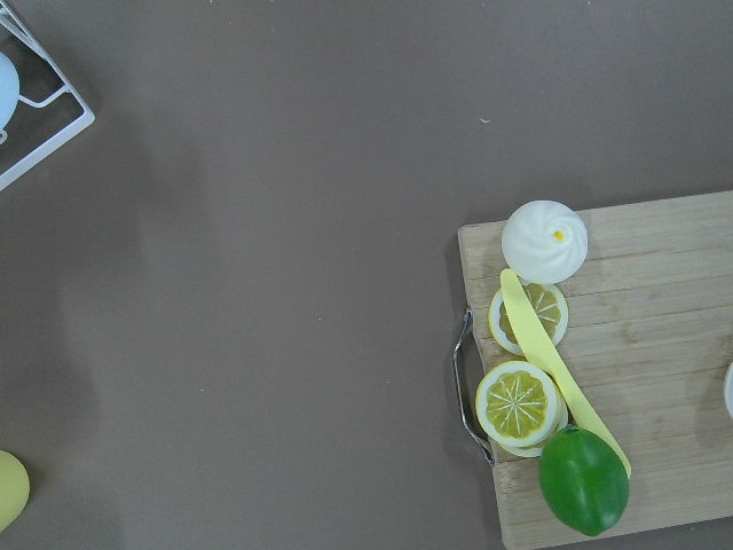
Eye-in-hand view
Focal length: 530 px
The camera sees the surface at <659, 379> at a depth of 39.1 cm.
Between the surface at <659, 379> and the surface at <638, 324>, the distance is 4.3 cm.
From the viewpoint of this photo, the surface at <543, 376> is 37.1 cm away.
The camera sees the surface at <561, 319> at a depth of 38.7 cm.
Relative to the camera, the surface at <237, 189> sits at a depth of 40.4 cm.
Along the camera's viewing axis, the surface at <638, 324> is 39.3 cm out.
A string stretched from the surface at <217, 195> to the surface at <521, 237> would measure 22.5 cm.
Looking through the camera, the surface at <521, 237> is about 36.4 cm away.
